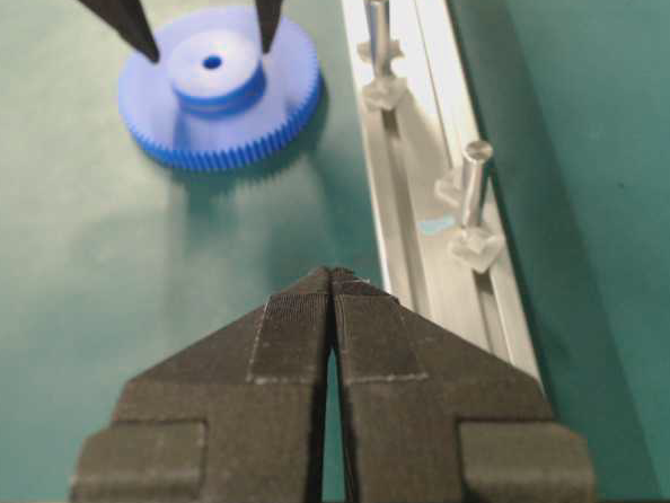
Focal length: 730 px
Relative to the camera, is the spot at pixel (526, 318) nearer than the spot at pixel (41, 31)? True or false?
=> true
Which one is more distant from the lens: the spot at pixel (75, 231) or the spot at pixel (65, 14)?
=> the spot at pixel (65, 14)
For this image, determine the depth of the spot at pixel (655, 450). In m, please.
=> around 0.318 m
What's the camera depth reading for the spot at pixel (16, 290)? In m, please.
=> around 0.396 m
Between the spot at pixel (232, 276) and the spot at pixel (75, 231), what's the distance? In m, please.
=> around 0.100 m
